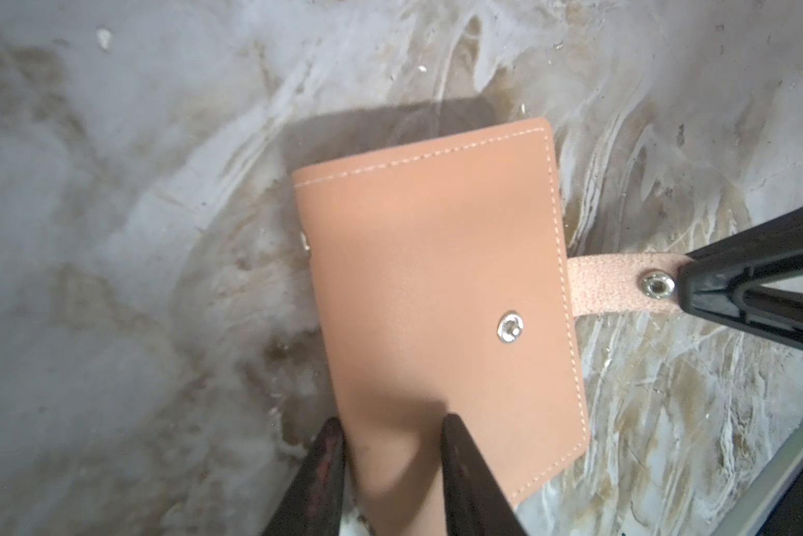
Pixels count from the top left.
the wallet located at (x=451, y=288) alignment move from the tool axis (inches; use signs: + is right and down): 0.6, -1.5
the wallet located at (x=451, y=288) depth along approach from the jaw tips (inches): 0.4
